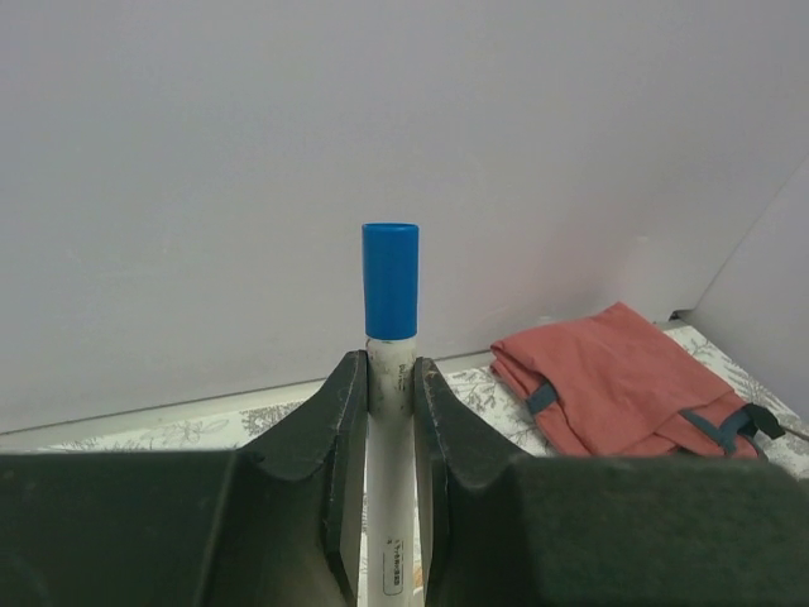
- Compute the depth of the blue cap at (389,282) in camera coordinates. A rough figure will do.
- 13cm.
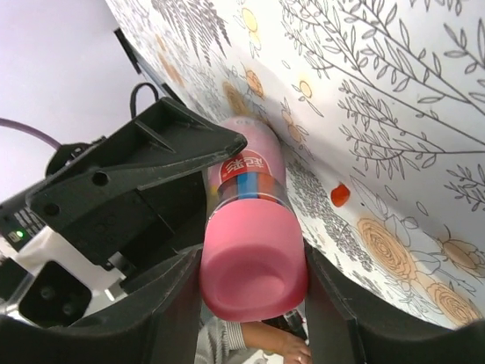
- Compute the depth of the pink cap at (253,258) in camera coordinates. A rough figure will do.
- 12cm.
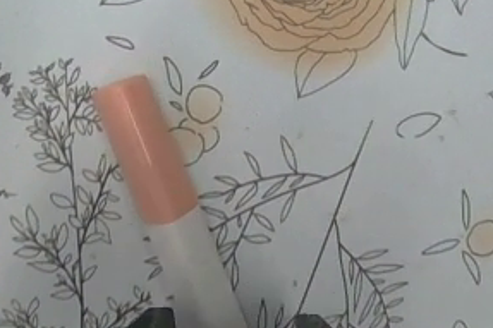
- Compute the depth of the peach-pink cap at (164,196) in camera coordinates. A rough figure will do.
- 14cm.
